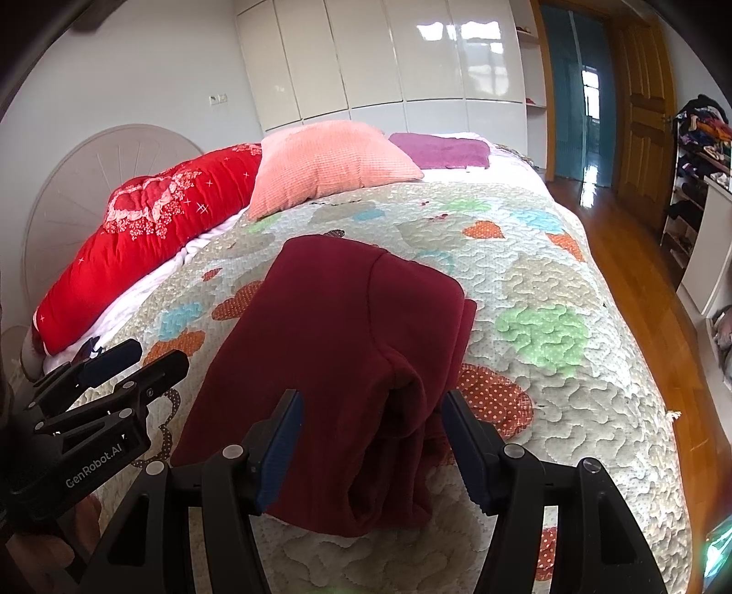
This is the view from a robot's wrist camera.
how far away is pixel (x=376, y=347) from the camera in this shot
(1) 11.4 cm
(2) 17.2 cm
2
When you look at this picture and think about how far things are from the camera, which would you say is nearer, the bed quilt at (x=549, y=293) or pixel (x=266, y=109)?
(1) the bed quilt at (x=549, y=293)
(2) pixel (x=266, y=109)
1
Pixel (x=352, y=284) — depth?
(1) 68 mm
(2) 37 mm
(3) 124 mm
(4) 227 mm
4
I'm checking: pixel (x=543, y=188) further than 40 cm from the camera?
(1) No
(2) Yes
2
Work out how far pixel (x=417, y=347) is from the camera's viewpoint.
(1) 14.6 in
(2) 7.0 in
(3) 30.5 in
2
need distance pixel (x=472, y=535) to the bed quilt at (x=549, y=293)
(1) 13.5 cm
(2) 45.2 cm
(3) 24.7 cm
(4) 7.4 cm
3
